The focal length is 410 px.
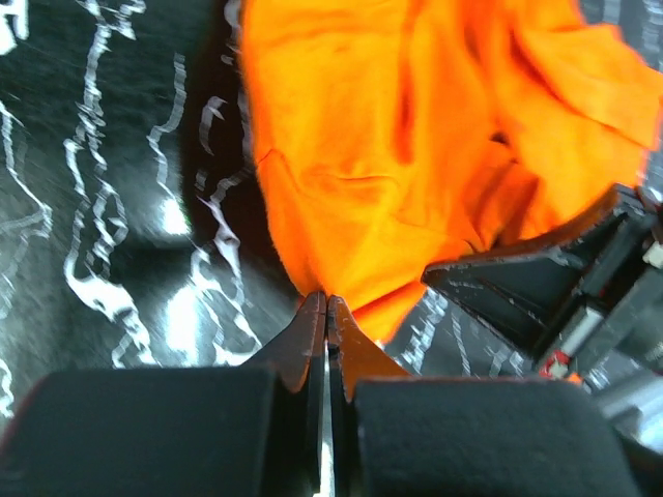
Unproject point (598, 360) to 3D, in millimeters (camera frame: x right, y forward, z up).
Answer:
(136, 205, -56)

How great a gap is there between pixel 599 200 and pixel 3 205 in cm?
28.2

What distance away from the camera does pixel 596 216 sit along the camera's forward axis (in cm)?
20.1

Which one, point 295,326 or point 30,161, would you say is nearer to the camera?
point 295,326

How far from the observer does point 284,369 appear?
79 mm

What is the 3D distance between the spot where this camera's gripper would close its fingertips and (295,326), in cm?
4.3

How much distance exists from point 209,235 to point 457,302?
6.20 inches

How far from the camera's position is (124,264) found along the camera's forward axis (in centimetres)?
18.8

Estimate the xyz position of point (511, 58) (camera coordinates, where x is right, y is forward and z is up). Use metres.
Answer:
(0.133, 0.299, 0.145)

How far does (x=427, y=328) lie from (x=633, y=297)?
0.472ft

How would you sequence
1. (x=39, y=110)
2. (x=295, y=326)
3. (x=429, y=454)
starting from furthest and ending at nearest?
1. (x=39, y=110)
2. (x=295, y=326)
3. (x=429, y=454)

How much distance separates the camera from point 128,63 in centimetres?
17.7

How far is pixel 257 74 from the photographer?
0.199 meters

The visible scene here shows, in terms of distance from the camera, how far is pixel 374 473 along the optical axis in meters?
0.032

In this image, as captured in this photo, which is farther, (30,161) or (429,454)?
(30,161)

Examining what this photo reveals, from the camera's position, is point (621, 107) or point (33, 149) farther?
point (621, 107)

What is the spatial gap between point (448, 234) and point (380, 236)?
66 mm

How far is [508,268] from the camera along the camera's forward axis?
230 millimetres

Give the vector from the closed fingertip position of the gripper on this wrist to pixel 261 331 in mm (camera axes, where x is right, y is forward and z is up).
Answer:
(-39, 83, -26)

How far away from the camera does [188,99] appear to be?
0.192 meters

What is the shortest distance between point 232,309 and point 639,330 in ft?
0.673

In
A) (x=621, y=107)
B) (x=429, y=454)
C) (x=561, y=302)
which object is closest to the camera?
(x=429, y=454)

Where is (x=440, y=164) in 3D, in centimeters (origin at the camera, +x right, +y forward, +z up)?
(7.3, 27.3, 6.0)

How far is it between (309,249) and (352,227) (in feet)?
0.096

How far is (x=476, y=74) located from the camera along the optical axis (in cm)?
28.0

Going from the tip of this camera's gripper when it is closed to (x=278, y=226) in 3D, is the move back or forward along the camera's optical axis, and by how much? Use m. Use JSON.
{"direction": "forward", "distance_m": 0.057}

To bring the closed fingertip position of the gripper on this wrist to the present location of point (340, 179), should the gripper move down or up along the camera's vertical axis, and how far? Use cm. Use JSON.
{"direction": "up", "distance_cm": 6.0}
